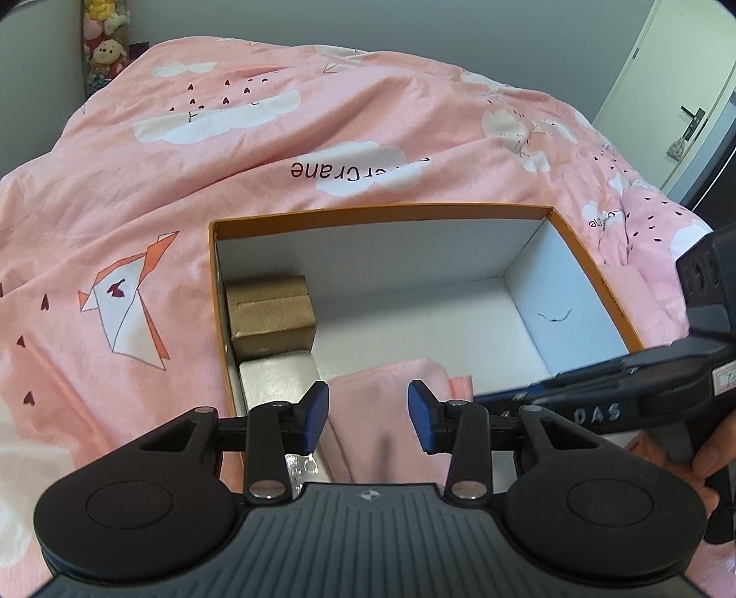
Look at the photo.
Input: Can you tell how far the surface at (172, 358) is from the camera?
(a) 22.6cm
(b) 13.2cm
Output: a
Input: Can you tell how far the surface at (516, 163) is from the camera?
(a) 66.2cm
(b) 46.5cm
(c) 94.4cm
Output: b
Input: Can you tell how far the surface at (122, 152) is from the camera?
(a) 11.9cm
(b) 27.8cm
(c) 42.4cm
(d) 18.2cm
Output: b
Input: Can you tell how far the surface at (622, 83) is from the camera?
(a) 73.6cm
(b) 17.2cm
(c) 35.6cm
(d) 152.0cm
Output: d
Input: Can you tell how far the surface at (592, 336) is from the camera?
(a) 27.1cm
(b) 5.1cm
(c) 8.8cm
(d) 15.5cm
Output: a
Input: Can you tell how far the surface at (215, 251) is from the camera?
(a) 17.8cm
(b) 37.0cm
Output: a
